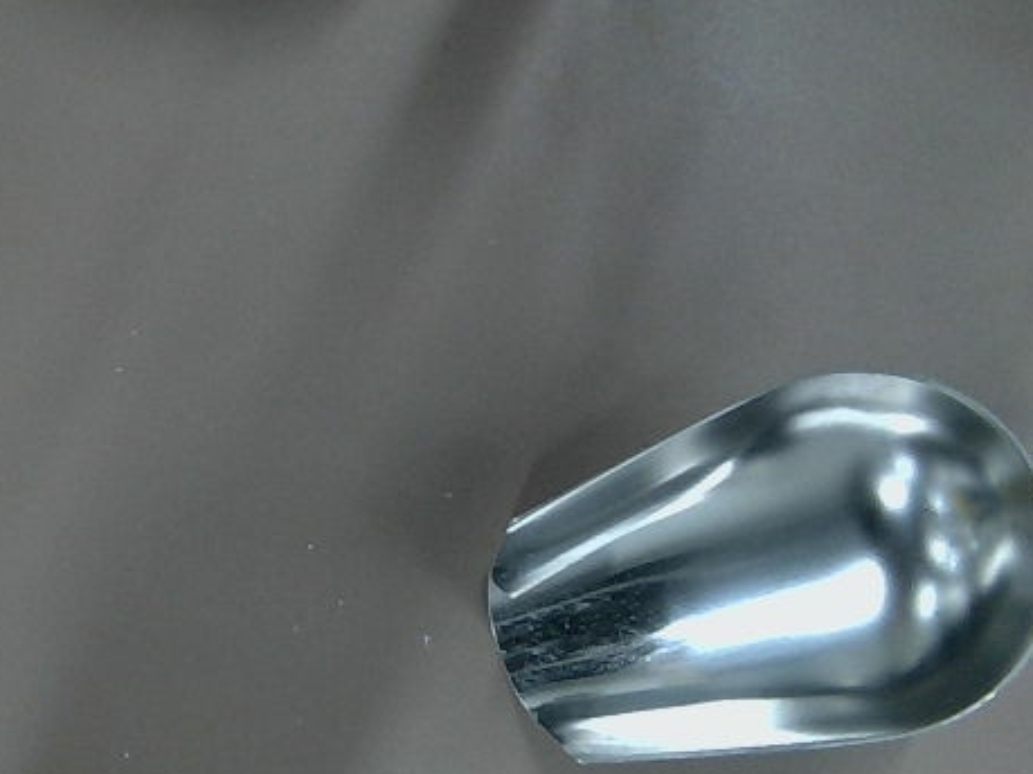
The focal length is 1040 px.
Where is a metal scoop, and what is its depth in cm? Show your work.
Location: (775, 574)
Edges: (827, 377), (858, 742)
Apparent size = √((858 − 827)² + (742 − 377)²) = 366 px
Real size ≈ 9.7 cm
Depth = focal length × real size ÷ apparent size = 1040 × 9.7 ÷ 366 = 27.6 cm
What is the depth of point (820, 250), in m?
0.308
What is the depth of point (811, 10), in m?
0.314
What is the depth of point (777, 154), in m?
0.310
